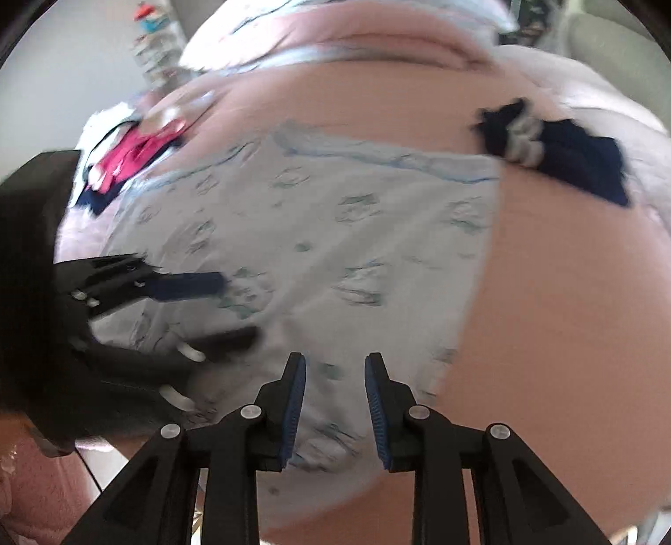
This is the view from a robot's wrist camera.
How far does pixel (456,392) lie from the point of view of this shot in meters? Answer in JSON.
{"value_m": 0.117}
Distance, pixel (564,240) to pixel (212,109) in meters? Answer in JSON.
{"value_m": 0.516}
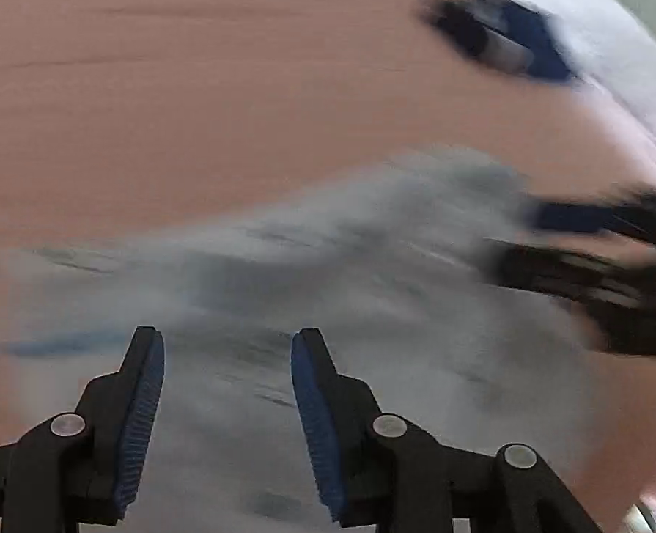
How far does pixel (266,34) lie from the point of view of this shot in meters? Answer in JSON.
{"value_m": 0.294}
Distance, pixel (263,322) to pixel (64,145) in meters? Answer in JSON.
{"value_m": 0.133}
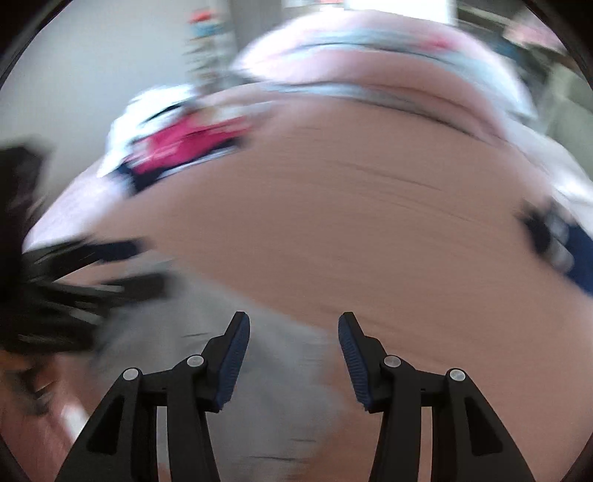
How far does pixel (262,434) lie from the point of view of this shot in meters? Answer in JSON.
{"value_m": 0.117}
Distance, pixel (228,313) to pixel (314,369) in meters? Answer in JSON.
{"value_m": 0.082}
